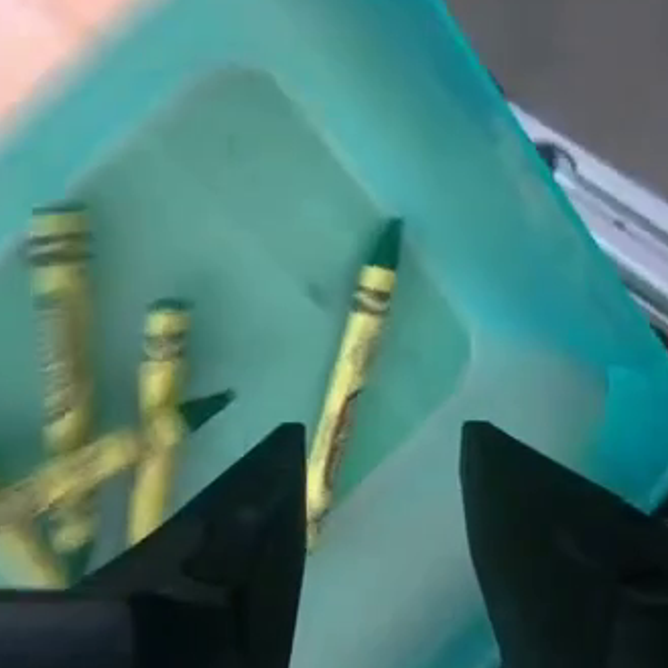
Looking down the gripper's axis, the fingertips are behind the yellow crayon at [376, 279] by 6.8 cm.
